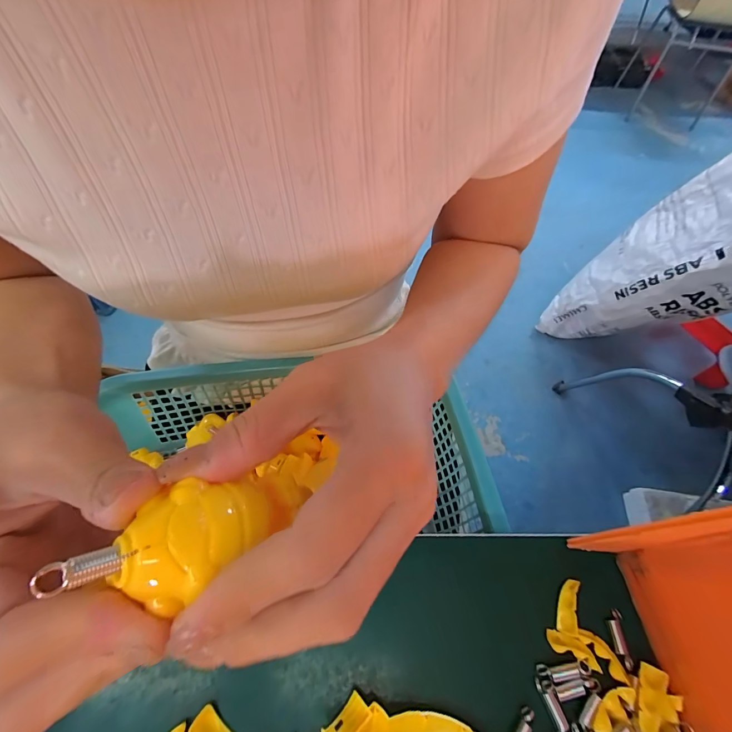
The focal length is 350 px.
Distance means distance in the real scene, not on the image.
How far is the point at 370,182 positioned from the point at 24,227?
147 millimetres

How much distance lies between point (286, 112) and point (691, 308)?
3.881ft

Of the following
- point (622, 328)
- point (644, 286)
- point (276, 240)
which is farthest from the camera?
point (622, 328)

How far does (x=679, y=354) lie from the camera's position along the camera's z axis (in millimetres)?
1182

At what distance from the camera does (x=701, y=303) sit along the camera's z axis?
88.8cm

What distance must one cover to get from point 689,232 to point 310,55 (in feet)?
3.798

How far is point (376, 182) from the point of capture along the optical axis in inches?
6.05

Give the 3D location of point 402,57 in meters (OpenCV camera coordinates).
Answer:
(0.014, -0.116, 0.129)

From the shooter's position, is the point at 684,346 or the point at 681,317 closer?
the point at 681,317

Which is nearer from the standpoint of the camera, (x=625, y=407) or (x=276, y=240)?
(x=276, y=240)

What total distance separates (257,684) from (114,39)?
28.7cm

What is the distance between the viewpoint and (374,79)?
0.427 feet

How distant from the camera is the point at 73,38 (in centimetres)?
10.3

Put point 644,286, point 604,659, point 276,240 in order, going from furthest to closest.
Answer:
point 644,286
point 604,659
point 276,240

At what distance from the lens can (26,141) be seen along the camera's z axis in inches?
4.87

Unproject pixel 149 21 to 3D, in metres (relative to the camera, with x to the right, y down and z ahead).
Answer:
(-0.064, -0.102, 0.102)

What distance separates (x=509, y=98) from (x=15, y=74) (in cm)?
17.0

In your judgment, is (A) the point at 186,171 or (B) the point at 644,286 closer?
(A) the point at 186,171

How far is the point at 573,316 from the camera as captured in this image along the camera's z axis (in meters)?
1.114

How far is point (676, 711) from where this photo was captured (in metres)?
0.179

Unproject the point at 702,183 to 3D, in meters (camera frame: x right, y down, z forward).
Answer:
(0.858, -0.465, 0.881)

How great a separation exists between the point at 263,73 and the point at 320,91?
2.0cm

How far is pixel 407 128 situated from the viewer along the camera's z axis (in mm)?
145
